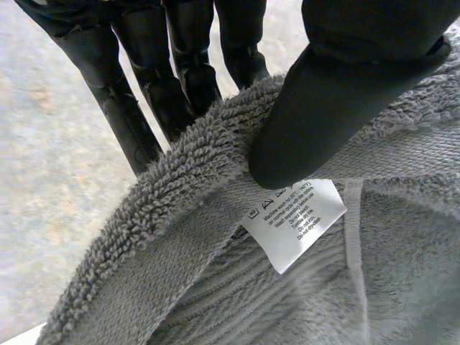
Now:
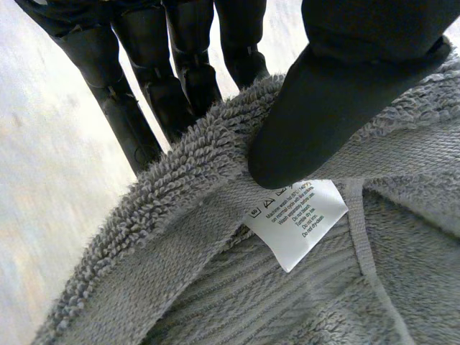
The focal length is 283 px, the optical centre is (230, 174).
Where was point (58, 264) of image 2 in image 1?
[17, 64]
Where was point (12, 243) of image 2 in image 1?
out of view
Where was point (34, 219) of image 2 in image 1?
out of view
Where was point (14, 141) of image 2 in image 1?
out of view
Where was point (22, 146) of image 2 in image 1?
out of view
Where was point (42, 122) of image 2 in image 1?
out of view
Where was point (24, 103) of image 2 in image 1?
out of view
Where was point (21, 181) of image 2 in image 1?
out of view
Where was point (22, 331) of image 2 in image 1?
out of view
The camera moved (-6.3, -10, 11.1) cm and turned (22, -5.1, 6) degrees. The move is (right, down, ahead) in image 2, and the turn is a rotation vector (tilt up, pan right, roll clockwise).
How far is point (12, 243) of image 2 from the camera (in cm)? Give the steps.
Match in image 1: out of view, so can't triangulate
Depth: about 45.1 cm
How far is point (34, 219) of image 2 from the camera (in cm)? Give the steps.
Match in image 1: out of view, so can't triangulate
Depth: about 47.3 cm
